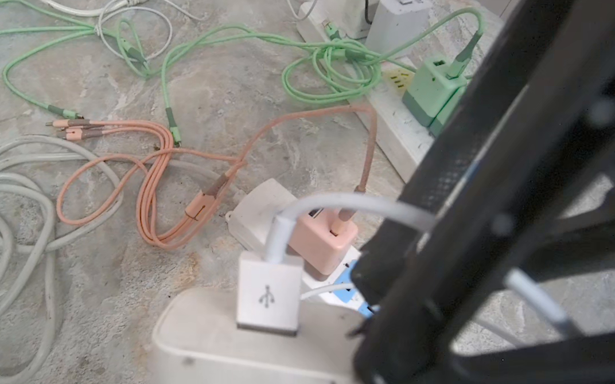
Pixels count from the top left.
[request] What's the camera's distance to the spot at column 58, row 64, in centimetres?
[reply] 36.9 cm.
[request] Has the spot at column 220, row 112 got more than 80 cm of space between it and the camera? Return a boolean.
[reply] False
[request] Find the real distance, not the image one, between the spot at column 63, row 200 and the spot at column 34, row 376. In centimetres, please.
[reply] 12.9 cm.
